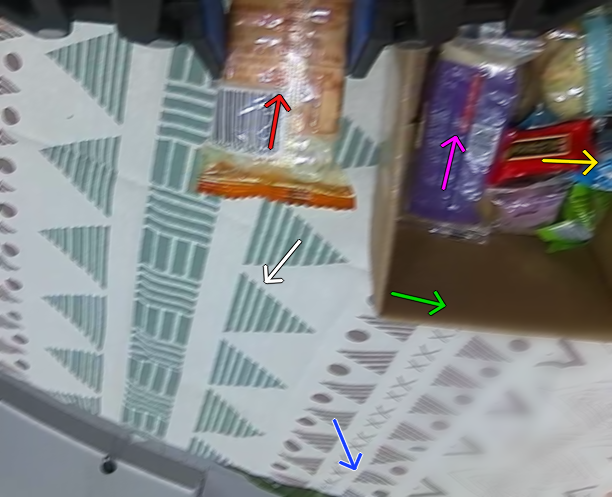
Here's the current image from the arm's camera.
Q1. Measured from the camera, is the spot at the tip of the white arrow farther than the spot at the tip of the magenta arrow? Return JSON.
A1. {"answer": true}

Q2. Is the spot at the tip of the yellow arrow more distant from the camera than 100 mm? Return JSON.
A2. {"answer": true}

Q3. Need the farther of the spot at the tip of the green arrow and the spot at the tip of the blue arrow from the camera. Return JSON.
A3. {"answer": "spot at the tip of the blue arrow"}

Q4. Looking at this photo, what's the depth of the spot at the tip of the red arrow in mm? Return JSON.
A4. {"answer_mm": 134}

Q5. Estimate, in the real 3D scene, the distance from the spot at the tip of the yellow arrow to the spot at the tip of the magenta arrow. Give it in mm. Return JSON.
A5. {"answer_mm": 75}

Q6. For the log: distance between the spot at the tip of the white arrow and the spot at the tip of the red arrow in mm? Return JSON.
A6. {"answer_mm": 265}

